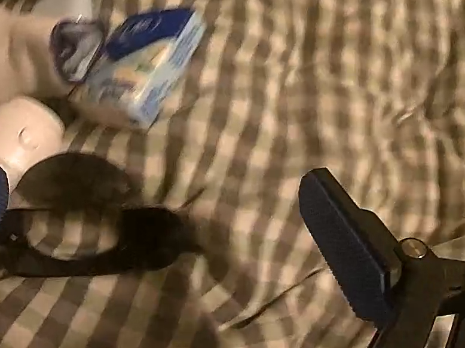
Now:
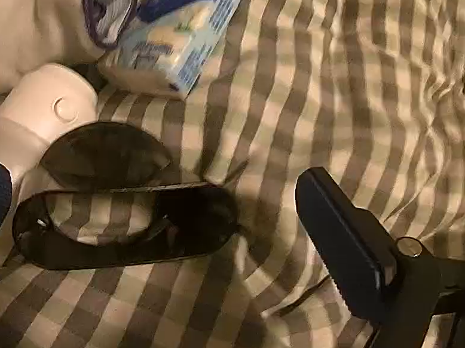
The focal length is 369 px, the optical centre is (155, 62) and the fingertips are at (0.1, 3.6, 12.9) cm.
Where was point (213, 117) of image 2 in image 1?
[171, 148]
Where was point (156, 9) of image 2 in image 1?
[123, 47]
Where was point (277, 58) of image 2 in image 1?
[233, 92]
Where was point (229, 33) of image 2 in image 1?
[190, 69]
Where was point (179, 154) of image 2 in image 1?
[140, 182]
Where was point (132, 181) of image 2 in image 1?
[97, 204]
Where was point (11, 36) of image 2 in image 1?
out of view
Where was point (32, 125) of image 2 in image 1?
[5, 154]
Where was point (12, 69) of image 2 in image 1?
out of view
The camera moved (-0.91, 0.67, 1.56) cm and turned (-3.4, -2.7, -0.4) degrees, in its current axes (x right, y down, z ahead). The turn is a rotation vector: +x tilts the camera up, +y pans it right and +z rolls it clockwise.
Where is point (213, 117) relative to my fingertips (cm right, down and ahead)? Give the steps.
Same point in image 1: (171, 148)
Lens distortion: small
With the camera's turn undone = (171, 148) rotated by (3.4, 2.7, 0.4) degrees = (188, 126)
Parallax in x = 188 - 213 = -25 px
Pixels from centre = 188 - 155 = 33 px
Depth = (focal length · move right - pixels from centre · move ahead) / parallax = (369 · (-0.91) - 33 · 1.56) / (-25) = (-335.79 - 51.48) / (-25) = -387.27 / (-25) = 15.5 cm
Right of the camera = (x - centre x) · depth / focal length = (213 - 155) · 15.5 / 369 = 2.4 cm
Down from the camera = (y - centre y) · depth / focal length = (117 - 62) · 15.5 / 369 = 2.3 cm
Offset = (right, down, depth) - fingertips = (2.4, 2.3, 15.5) - (0.1, 3.6, 12.9) = (2.3, -1.3, 2.6) cm
If I closed now, would that point be between the fingertips? no
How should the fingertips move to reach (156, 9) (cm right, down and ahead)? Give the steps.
Same point in image 1: (123, 47)
Lens distortion: too large to triangulate
Depth by eye ≈ 17.9 cm
Right of the camera = (x - centre x) · depth / focal length = (156 - 155) · 17.9 / 369 = 0.0 cm
Down from the camera = (y - centre y) · depth / focal length = (9 - 62) · 17.9 / 369 = -2.6 cm
Offset = (right, down, depth) - fingertips = (0.0, -2.6, 17.9) - (0.1, 3.6, 12.9) = (-0.1, -6.2, 5.0) cm
If I closed now, would that point be between the fingertips? no
